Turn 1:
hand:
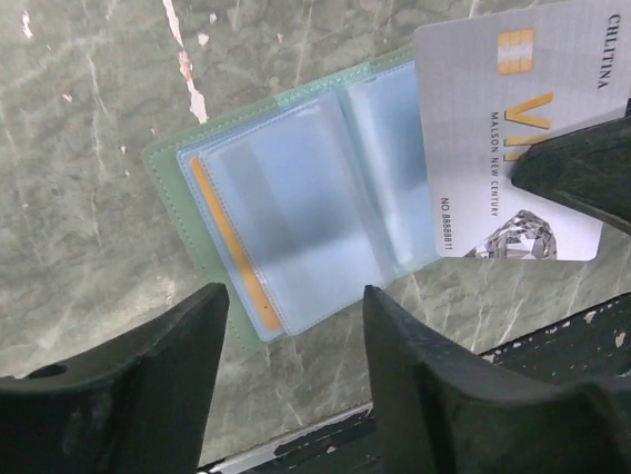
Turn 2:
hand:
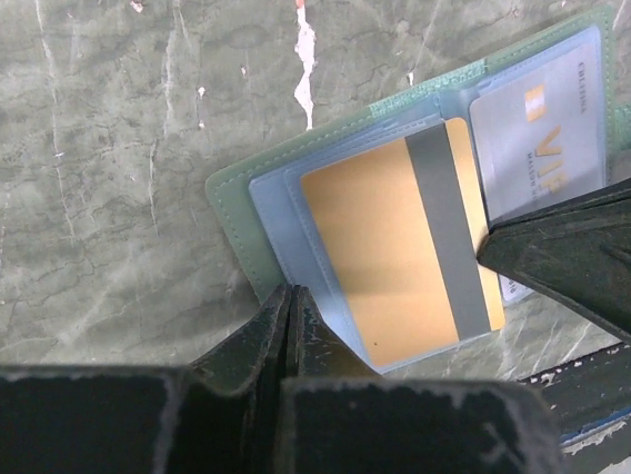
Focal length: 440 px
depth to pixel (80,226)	12.5 centimeters.
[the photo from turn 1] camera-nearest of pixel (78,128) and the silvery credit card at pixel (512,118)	The silvery credit card at pixel (512,118).
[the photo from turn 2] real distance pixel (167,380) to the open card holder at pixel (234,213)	10.9 centimeters.
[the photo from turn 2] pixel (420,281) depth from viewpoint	16.0 centimeters.
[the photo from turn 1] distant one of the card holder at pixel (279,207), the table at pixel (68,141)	The card holder.
